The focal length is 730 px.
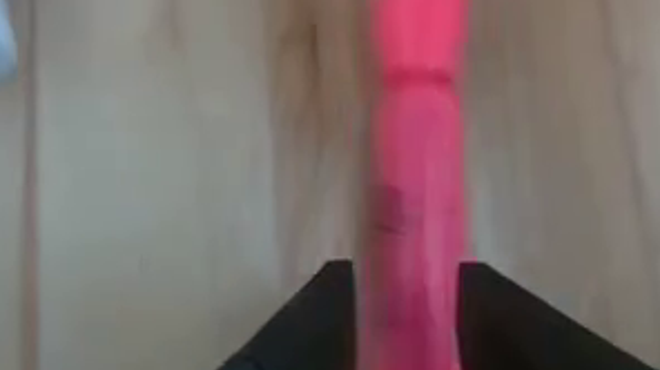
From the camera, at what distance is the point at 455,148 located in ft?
0.470

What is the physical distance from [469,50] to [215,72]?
5.3cm

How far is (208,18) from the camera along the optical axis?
144mm

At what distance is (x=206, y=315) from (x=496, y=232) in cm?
5.9

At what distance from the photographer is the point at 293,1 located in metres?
0.147

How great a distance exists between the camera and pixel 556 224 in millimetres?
148

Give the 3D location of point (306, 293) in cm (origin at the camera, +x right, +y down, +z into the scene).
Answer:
(-0.3, 1.4, 9.3)

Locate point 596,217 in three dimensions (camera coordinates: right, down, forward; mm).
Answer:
(56, 7, 150)

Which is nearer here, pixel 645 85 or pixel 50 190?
pixel 50 190

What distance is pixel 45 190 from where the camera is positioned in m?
0.133

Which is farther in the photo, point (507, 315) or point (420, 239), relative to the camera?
point (420, 239)

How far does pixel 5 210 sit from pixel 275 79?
56mm

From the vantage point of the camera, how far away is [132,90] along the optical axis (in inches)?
5.45

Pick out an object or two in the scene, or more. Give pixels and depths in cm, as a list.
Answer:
- pink marker (413, 293): 12.9 cm

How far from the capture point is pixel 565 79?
6.08 inches

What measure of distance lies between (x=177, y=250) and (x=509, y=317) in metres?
0.070

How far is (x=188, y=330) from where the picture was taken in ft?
0.435
